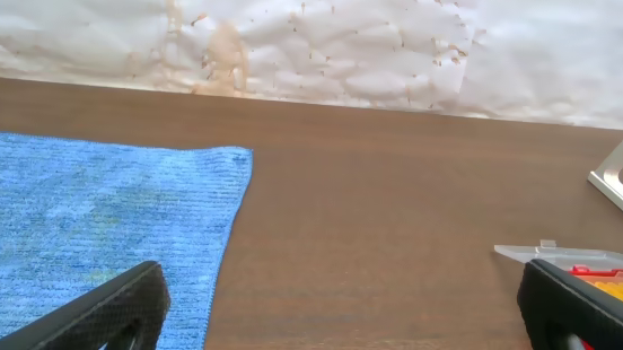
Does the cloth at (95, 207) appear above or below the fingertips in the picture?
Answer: Above.
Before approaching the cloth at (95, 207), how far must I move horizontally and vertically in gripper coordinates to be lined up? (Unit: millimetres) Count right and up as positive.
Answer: -239, -129
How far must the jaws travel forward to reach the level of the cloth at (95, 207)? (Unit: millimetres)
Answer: 196
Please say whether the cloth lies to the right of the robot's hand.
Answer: Nope.
